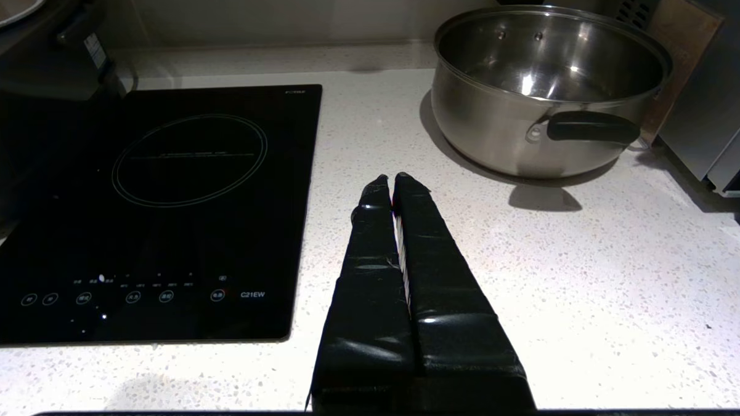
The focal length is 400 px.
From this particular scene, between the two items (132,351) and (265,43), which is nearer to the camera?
(132,351)

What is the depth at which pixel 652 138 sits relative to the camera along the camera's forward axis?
1.583 feet

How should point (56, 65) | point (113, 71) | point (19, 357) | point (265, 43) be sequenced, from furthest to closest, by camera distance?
point (265, 43), point (113, 71), point (56, 65), point (19, 357)

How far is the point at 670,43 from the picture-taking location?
1.483ft

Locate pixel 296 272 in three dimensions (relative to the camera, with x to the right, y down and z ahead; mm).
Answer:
(-68, 61, 371)

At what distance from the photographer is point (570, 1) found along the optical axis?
23.50 inches

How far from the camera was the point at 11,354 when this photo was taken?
31.8 centimetres

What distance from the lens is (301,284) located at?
0.36 metres

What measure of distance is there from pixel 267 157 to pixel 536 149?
0.31 metres

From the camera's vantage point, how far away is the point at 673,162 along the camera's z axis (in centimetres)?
47.4

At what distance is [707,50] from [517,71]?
0.657 ft

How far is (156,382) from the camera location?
303 mm

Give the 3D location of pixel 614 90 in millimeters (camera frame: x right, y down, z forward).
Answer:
(300, -145, 485)

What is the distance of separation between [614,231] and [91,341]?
493 millimetres

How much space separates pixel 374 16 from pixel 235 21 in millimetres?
217

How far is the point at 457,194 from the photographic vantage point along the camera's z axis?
443 millimetres

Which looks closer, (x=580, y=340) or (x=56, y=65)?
(x=580, y=340)

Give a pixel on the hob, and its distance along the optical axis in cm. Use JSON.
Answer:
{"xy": [153, 216], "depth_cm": 42.2}
